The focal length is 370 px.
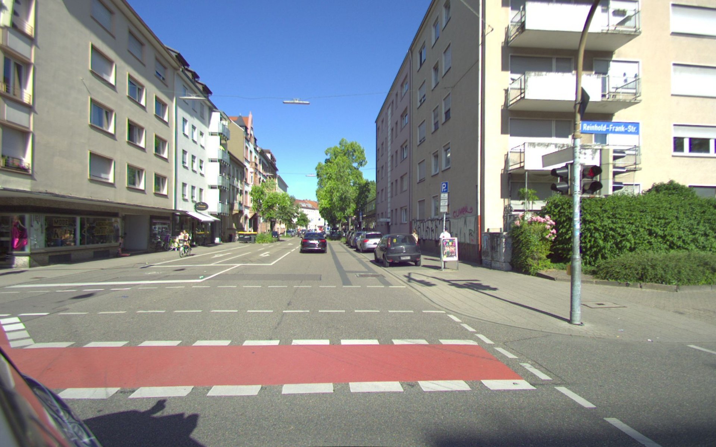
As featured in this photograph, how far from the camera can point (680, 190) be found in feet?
47.6

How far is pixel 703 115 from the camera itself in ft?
56.1

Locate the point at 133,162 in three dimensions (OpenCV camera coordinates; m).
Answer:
(-14.01, -3.71, 23.78)

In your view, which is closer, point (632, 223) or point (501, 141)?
point (632, 223)

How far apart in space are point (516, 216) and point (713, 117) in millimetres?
10765

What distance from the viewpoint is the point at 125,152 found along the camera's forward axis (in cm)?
2284

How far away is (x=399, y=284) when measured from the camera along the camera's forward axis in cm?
1144

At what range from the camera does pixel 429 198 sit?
80.9 feet

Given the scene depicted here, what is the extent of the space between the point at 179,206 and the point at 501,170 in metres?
26.0

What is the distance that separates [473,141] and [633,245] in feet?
25.7

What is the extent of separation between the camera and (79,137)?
18.5 m

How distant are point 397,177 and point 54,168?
2560 centimetres

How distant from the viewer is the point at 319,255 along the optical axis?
2430cm

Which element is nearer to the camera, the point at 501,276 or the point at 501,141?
the point at 501,276

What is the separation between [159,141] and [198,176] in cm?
842

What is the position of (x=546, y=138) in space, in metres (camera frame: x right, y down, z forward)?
(8.63, -3.63, 16.58)

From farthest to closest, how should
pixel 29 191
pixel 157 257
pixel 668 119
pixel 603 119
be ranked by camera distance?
pixel 157 257 → pixel 668 119 → pixel 29 191 → pixel 603 119

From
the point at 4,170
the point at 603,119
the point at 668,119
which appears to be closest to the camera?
the point at 603,119

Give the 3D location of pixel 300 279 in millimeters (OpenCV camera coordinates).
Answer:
(-1670, 1793, 11881)

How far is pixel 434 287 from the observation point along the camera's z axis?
10.6 metres

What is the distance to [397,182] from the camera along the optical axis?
35056mm

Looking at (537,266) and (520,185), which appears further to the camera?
(520,185)

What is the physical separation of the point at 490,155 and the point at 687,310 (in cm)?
992
